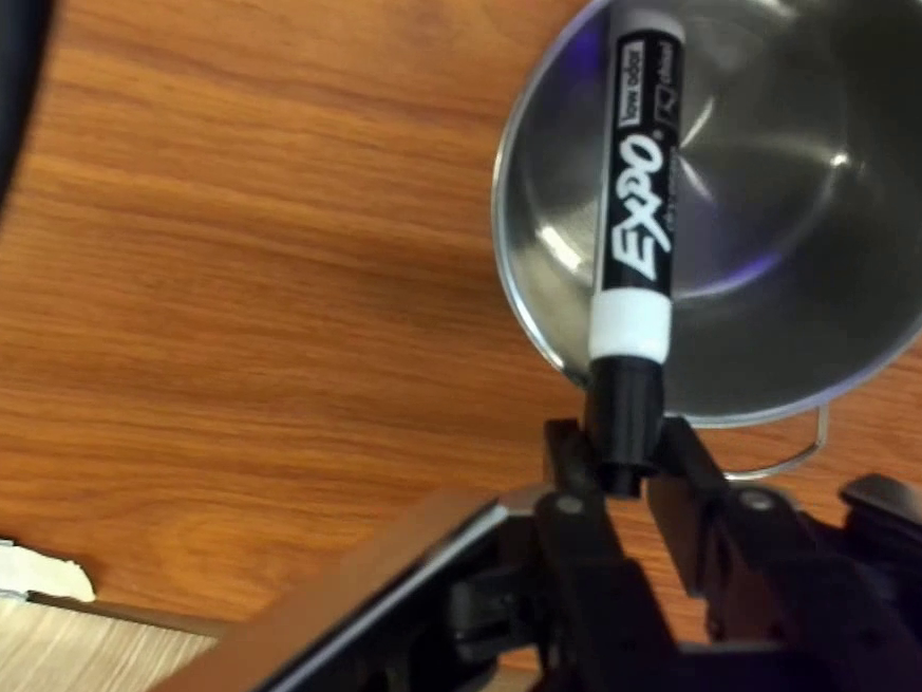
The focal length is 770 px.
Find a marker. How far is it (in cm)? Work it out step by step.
Pixel: (635, 241)
Endpoints: (597, 246), (671, 251)
Size in the image = √((671 - 597)² + (251 - 246)²) = 74 px
Physical size ≈ 1.6 cm
Distance = focal length × physical size / size in the image = 770 × 1.6 / 74 = 16.6 cm
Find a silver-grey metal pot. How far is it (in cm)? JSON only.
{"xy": [842, 112], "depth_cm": 19.7}
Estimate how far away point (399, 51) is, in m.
0.200
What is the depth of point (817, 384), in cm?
16.7
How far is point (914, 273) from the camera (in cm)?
16.1
